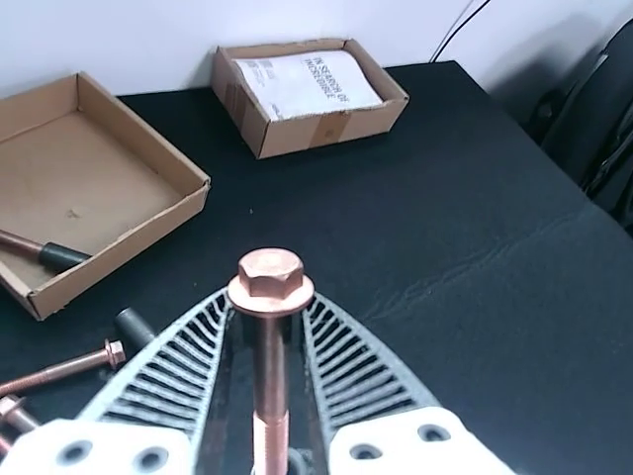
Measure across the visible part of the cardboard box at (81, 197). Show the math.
True span ~ 15.8 cm
Opposite edges: (10, 95), (126, 262)
Span in pixels = sqrt((126 - 10)**2 + (262 - 95)**2) = 203 px
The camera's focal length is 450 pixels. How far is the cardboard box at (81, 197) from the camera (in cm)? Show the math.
Distance = focal length * true span / span in pixels = 450 * 15.8 / 203 = 35.0 cm
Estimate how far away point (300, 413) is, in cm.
30.0
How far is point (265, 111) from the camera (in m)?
0.43
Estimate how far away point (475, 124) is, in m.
0.62
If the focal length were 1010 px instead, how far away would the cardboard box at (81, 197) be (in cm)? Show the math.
Distance = focal length * true span / span in pixels = 1010 * 15.8 / 203 = 78.6 cm
